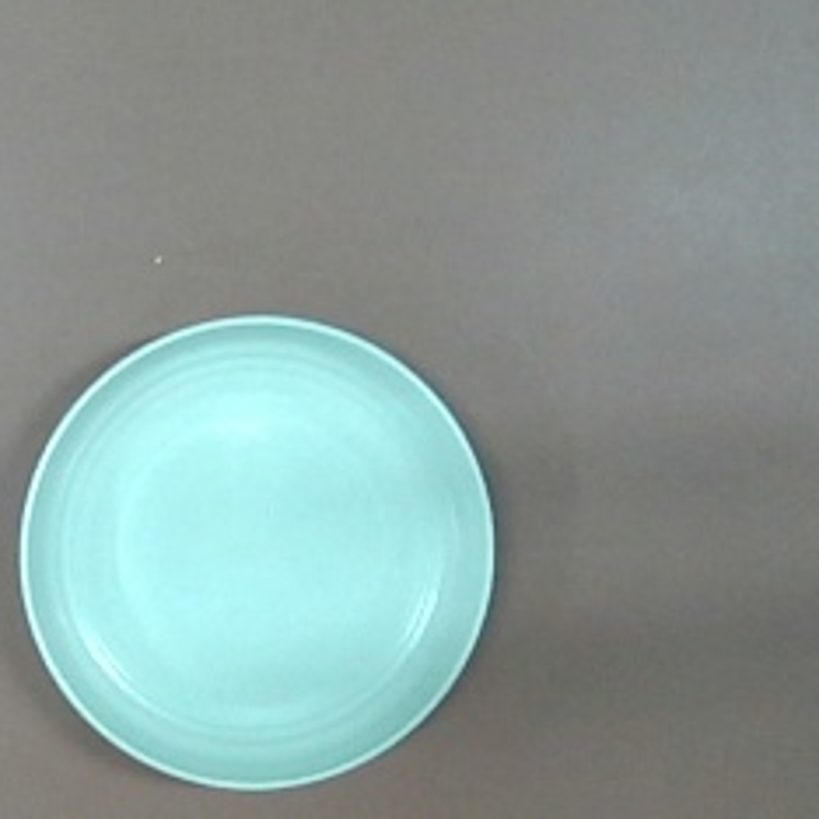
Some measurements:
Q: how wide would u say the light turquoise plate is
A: 185 mm
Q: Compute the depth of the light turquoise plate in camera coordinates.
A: 542 mm
